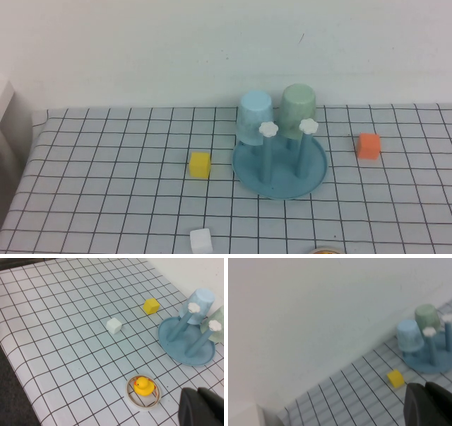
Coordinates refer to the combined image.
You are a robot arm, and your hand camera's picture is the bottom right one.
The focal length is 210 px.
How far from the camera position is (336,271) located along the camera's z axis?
604 millimetres

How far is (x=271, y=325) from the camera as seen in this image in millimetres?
597

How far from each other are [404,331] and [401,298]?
18.9cm

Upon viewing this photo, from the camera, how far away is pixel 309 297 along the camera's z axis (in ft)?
1.981

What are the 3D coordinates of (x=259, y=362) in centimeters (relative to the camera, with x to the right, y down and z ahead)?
(-24.4, 5.6, 64.0)

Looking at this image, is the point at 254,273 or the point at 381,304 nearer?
the point at 254,273

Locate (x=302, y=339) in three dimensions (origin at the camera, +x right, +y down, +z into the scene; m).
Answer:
(-0.118, -0.015, 0.662)

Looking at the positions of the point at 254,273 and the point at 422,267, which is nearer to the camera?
the point at 254,273

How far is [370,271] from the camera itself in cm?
65.0

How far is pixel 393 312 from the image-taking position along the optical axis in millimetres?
764

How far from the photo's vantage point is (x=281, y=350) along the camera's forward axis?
2.137ft

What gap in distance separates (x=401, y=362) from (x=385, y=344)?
0.108 metres

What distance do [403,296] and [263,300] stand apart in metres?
0.464

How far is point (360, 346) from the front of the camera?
78.1 cm

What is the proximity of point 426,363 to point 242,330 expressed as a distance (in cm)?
53.6

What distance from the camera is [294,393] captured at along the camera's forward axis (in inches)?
29.78
